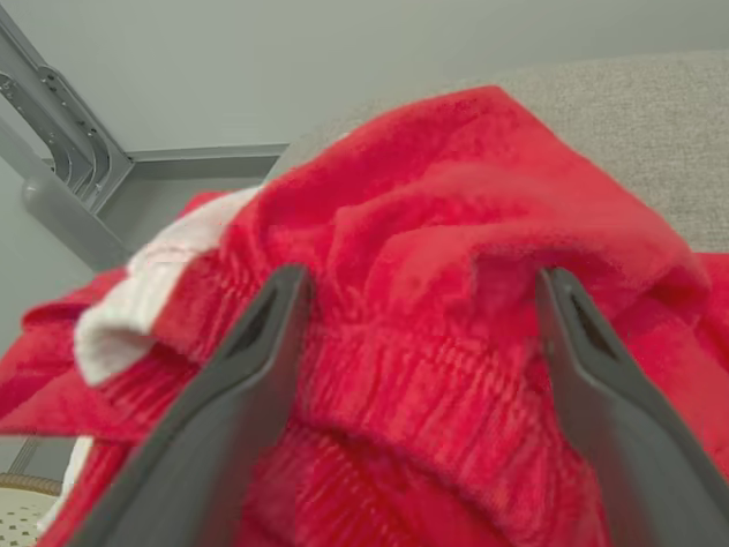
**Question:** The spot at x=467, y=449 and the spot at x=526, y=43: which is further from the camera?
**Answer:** It's the spot at x=526, y=43.

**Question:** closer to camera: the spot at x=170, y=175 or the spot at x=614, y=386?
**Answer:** The spot at x=614, y=386, it seems.

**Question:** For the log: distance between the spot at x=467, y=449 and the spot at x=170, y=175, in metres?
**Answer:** Approximately 0.885 m.

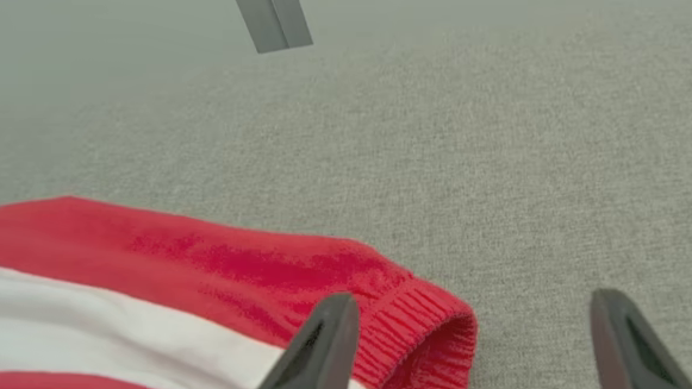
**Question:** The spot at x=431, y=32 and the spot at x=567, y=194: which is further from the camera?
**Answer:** It's the spot at x=431, y=32.

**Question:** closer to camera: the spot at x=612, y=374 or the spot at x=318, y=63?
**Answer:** The spot at x=612, y=374, it seems.

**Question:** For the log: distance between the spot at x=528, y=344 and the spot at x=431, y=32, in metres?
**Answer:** Approximately 0.265 m.

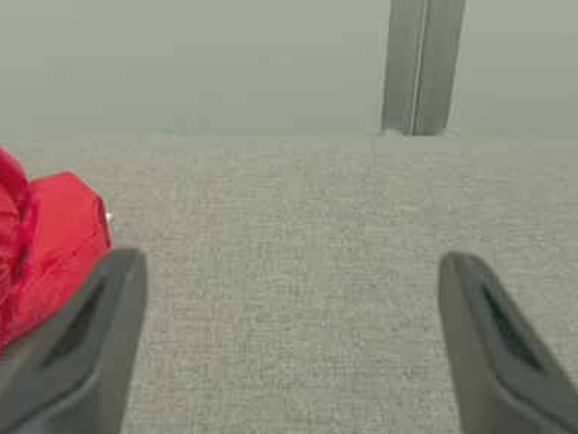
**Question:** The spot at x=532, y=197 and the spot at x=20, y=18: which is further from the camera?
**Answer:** It's the spot at x=20, y=18.

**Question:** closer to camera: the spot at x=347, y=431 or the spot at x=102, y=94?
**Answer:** The spot at x=347, y=431, it seems.

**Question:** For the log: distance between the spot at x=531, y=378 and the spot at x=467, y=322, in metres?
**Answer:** Approximately 0.013 m.

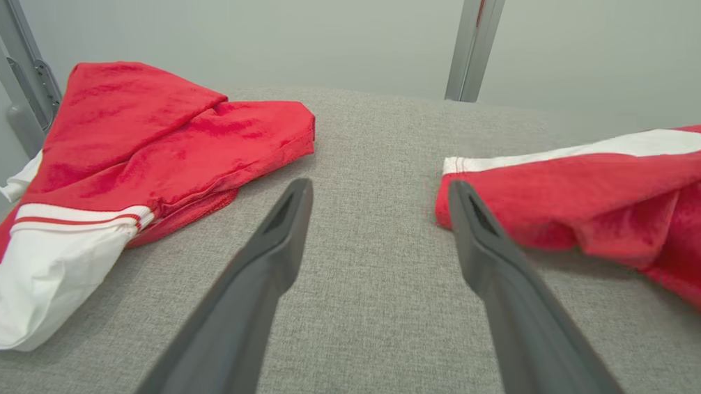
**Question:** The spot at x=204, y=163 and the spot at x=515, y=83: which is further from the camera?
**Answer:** It's the spot at x=515, y=83.

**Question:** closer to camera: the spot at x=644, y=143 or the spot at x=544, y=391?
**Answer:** The spot at x=544, y=391, it seems.

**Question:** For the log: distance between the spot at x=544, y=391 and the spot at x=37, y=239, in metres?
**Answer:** Approximately 0.243 m.

